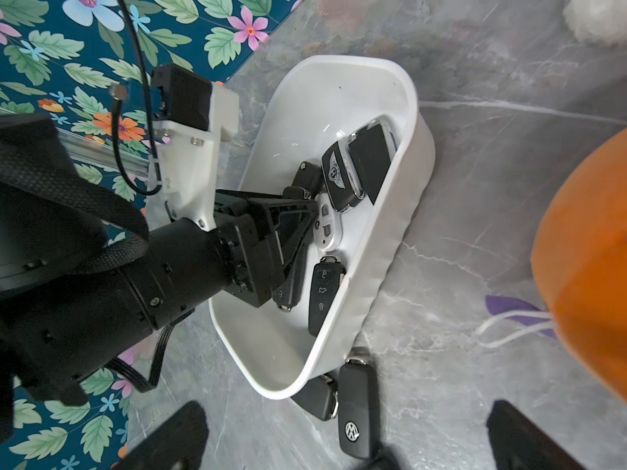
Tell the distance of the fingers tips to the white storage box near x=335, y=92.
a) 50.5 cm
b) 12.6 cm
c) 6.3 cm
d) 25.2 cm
d

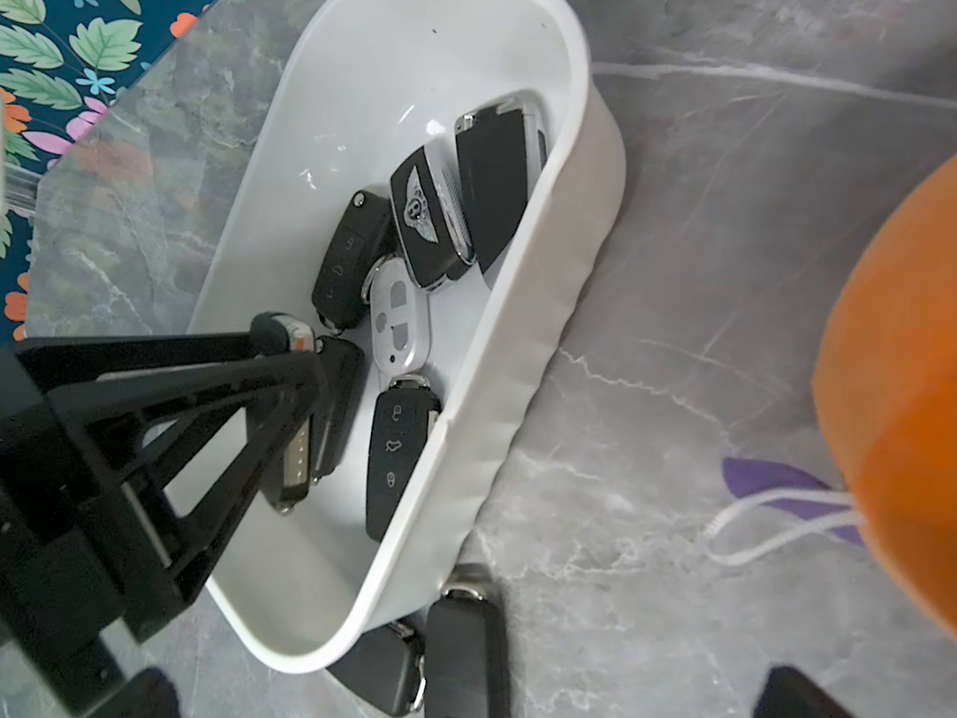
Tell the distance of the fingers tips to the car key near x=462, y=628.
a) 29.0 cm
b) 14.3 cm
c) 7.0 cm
b

